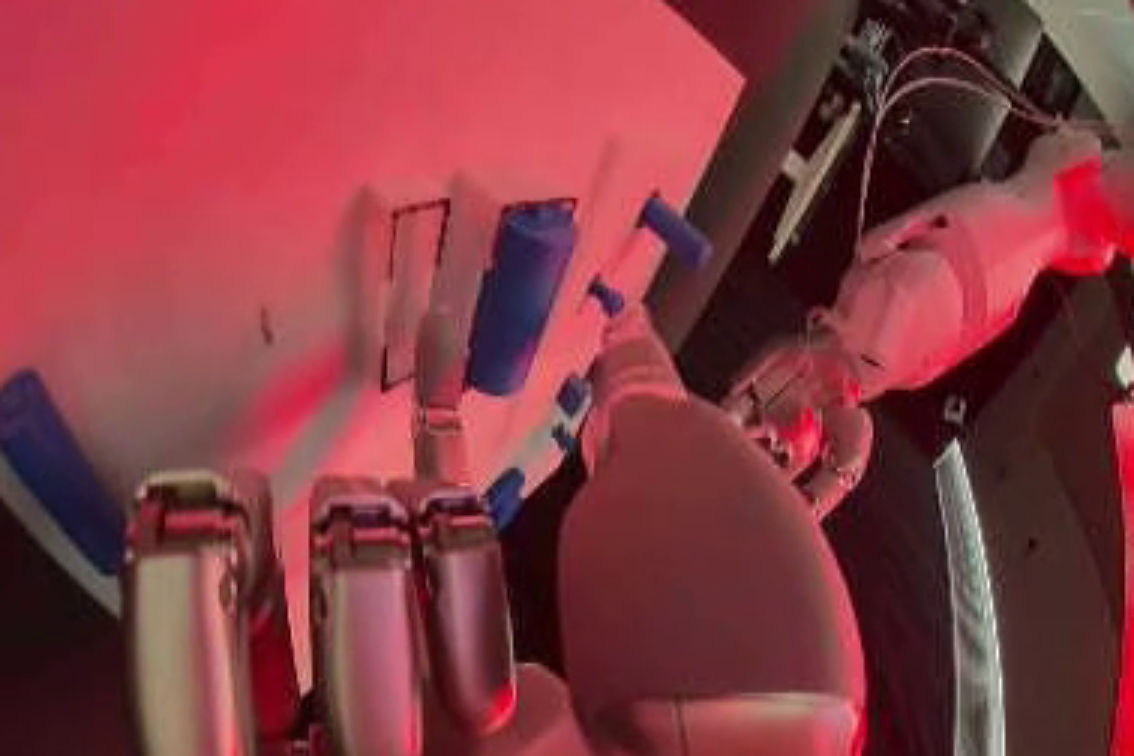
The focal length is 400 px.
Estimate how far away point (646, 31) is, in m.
0.131
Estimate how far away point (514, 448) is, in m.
0.306
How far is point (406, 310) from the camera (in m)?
0.121
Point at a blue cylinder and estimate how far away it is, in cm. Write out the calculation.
Pixel: (520, 298)
Edges: (485, 284), (557, 305)
Size in pixels = sqrt((557 - 485)**2 + (305 - 284)**2) = 75 px
Real size ~ 2.7 cm
Depth = focal length * real size / size in pixels = 400 * 2.7 / 75 = 14.4 cm
